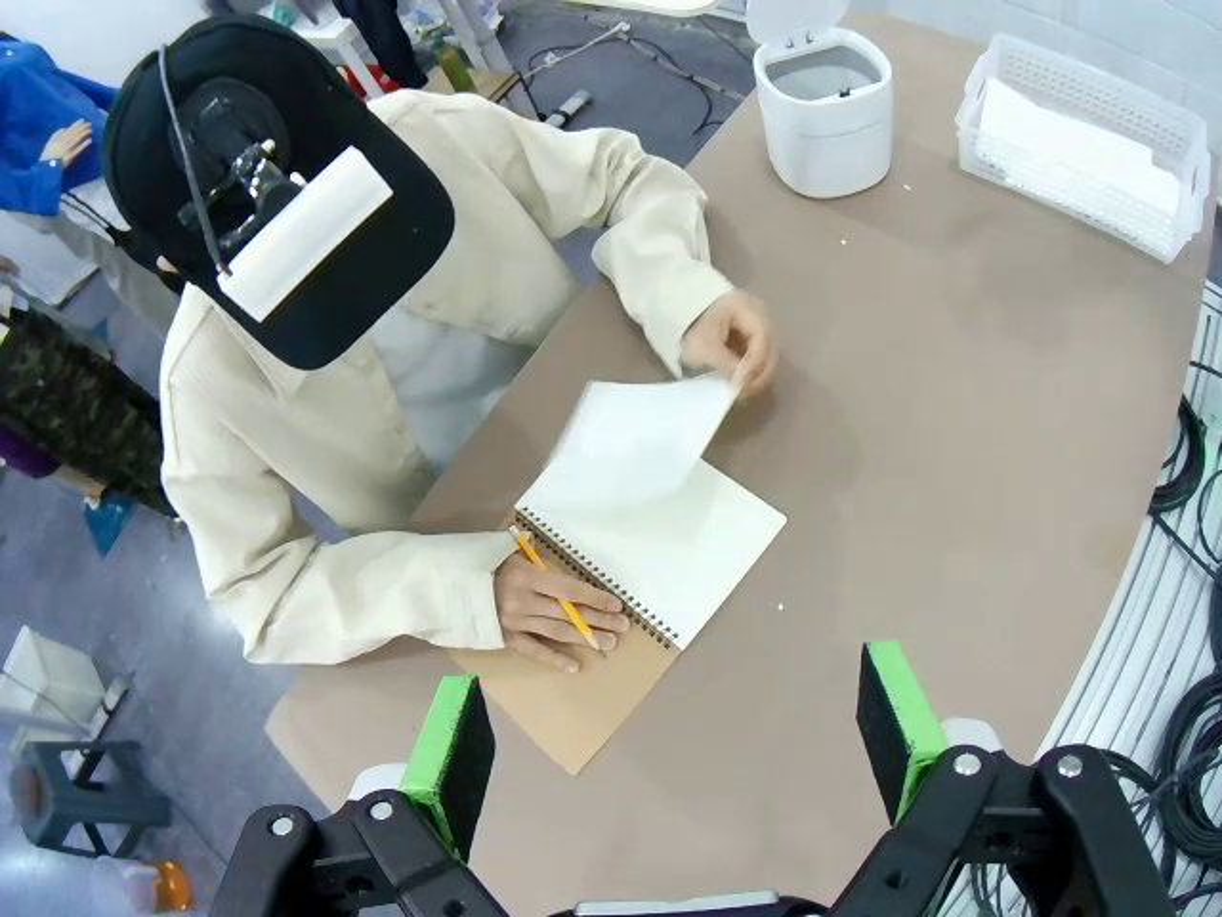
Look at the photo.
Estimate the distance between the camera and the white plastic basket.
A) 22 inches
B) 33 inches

A)

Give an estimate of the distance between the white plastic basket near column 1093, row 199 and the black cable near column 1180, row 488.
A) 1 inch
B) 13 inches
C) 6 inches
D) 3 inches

B)

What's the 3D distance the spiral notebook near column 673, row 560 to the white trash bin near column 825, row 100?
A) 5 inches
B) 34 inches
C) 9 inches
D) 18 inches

D)

